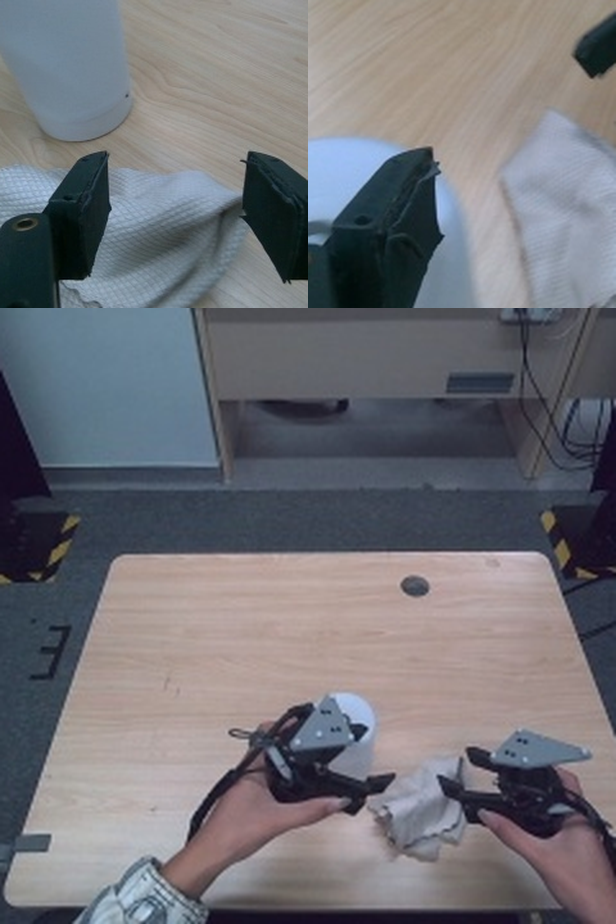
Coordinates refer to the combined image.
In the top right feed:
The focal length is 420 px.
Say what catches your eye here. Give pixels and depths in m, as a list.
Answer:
- cloth (599,233): 0.214 m

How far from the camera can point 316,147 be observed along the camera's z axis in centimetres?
13.7

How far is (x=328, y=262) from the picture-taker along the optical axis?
0.069m

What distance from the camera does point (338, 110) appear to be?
1.048 ft

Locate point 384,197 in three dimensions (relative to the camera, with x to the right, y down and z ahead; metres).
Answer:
(-0.014, 0.008, 0.080)

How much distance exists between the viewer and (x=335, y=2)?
41.3 centimetres

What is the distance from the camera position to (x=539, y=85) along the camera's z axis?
0.325 meters

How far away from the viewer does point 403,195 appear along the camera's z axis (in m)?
0.082

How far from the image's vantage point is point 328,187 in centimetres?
12.8

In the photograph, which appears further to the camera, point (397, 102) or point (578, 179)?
point (397, 102)

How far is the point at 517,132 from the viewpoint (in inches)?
11.62

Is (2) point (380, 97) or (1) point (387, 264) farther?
(2) point (380, 97)

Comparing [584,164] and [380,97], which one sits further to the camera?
[380,97]

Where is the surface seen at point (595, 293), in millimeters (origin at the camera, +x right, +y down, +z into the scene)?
(65, 68, 197)

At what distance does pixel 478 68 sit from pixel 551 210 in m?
0.147

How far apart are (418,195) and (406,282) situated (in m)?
0.017

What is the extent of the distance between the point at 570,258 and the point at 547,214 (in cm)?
3.3

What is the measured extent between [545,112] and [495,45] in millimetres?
93
